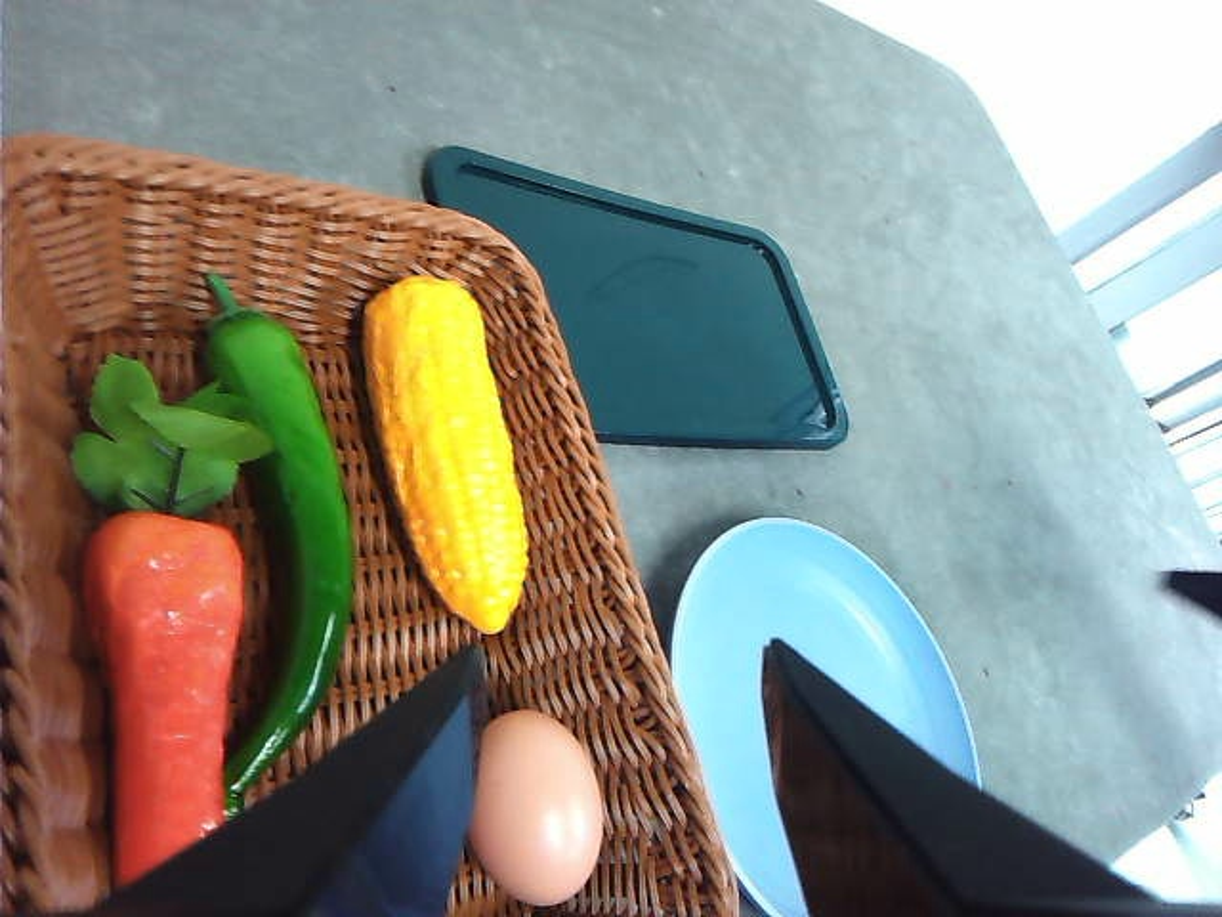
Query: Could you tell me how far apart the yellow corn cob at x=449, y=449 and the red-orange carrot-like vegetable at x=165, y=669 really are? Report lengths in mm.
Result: Roughly 112 millimeters
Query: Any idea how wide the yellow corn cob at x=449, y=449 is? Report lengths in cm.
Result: Roughly 4.5 centimeters
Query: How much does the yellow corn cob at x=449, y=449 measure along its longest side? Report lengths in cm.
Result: Roughly 13.7 centimeters
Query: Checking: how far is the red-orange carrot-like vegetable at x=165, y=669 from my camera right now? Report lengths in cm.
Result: Roughly 23.2 centimeters
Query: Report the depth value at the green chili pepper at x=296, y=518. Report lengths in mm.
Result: Roughly 279 millimeters
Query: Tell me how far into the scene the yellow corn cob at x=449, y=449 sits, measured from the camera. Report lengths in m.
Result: Roughly 0.307 meters
